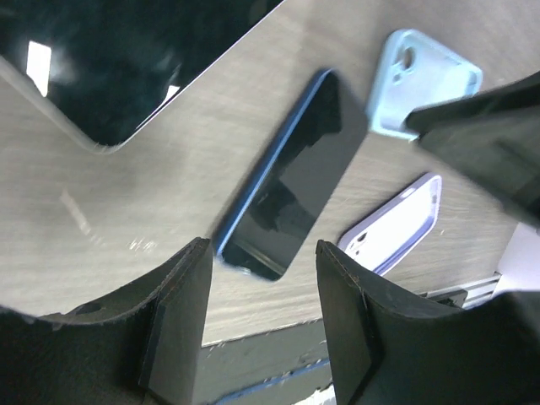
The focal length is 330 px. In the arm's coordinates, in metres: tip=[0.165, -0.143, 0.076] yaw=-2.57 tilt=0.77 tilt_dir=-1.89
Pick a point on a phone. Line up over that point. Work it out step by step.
Phone: pixel (259, 236)
Where the gripper would land: (198, 199)
Gap right in the image ≈ 0.040 m
Gap up in the image ≈ -0.036 m
Image right, in the arm's axes = (cos(yaw), sin(yaw)) = (cos(-2.57), sin(-2.57)) = (-0.841, -0.541)
Image up, in the arm's axes = (-sin(yaw), cos(yaw)) = (0.541, -0.841)
Move = gap right × image right + gap up × image up = 0.040 × (-0.841, -0.541) + (-0.036) × (0.541, -0.841) = (-0.053, 0.009) m
New position = tip + move = (0.165, -0.143) + (-0.053, 0.009) = (0.112, -0.134) m
Length of the move = √((-0.053)² + 0.009²) = 0.054 m
Lined up to begin with (within 0.02 m)? 0.054 ≥ 0.02, so no
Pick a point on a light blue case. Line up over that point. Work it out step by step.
Light blue case: pixel (420, 73)
Where the gripper would land: (198, 199)
Gap right in the image ≈ 0.211 m
Gap up in the image ≈ 0.065 m
Image right, in the arm's axes = (cos(yaw), sin(yaw)) = (cos(-2.57), sin(-2.57)) = (-0.841, -0.541)
Image up, in the arm's axes = (-sin(yaw), cos(yaw)) = (0.541, -0.841)
Move = gap right × image right + gap up × image up = 0.211 × (-0.841, -0.541) + 0.065 × (0.541, -0.841) = (-0.142, -0.169) m
New position = tip + move = (0.165, -0.143) + (-0.142, -0.169) = (0.023, -0.312) m
Length of the move = √((-0.142)² + (-0.169)²) = 0.221 m
Lined up to begin with (within 0.02 m)? 0.221 ≥ 0.02, so no
